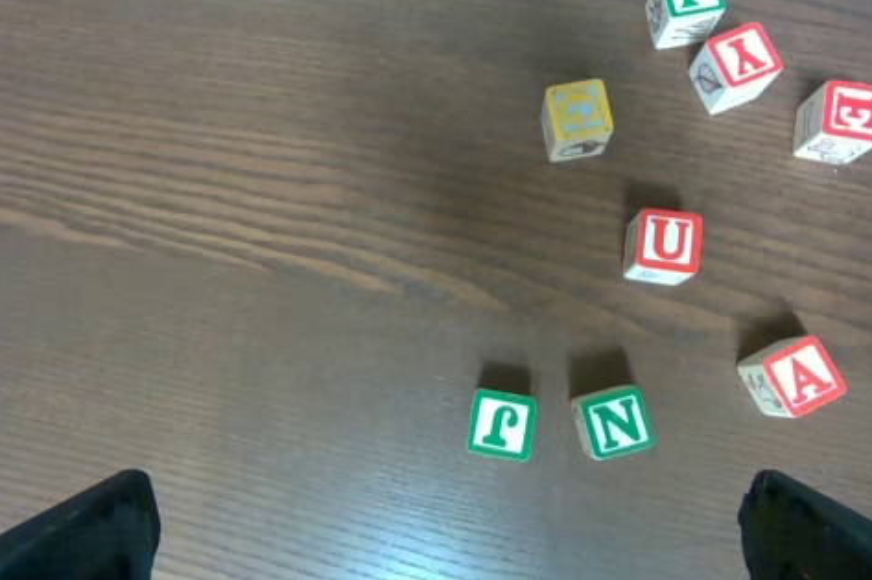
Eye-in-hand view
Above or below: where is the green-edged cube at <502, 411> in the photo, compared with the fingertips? Above
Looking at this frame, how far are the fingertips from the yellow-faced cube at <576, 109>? 26.2 cm
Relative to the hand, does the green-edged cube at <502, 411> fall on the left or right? Right
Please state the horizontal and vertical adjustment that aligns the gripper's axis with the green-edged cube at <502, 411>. Right by 2.9 cm; down by 10.4 cm
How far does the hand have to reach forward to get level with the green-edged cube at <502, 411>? 16.3 cm
